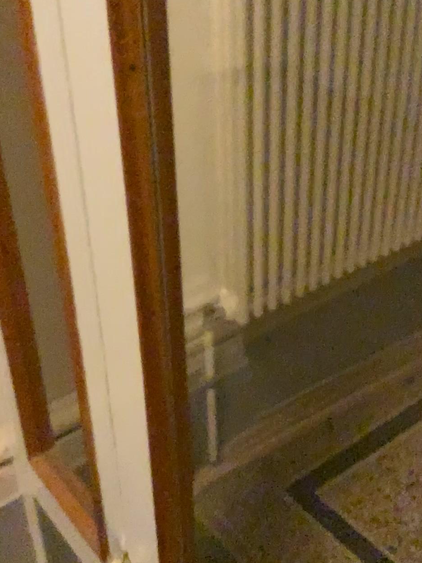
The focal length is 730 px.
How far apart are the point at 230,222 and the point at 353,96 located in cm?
42

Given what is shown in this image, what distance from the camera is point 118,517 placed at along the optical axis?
105 centimetres

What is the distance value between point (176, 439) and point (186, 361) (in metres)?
0.96

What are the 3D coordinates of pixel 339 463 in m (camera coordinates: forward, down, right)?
(1.93, 0.48, 0.34)

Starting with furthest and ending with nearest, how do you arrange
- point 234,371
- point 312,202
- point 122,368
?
1. point 234,371
2. point 312,202
3. point 122,368

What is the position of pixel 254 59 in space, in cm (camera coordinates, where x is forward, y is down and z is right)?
(146, -45, 9)

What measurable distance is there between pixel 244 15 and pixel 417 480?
3.99 ft

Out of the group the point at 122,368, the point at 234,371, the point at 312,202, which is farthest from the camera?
the point at 234,371

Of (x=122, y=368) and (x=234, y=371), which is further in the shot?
(x=234, y=371)

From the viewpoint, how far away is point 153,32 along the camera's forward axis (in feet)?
2.03

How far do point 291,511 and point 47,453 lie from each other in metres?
0.70

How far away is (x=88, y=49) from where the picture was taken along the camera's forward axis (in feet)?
2.18

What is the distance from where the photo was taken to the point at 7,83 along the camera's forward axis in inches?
47.0

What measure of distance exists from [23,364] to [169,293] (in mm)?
602

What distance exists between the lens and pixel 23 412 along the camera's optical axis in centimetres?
132

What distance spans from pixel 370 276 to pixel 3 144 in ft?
4.06

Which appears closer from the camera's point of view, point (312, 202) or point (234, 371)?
point (312, 202)

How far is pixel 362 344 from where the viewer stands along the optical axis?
2.27 meters

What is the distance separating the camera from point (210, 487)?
1.87 m

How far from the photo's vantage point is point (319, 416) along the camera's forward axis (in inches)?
82.8

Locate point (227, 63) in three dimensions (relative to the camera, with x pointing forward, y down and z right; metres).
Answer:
(1.45, -0.44, 0.03)

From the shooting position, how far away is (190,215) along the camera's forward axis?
1.70 m
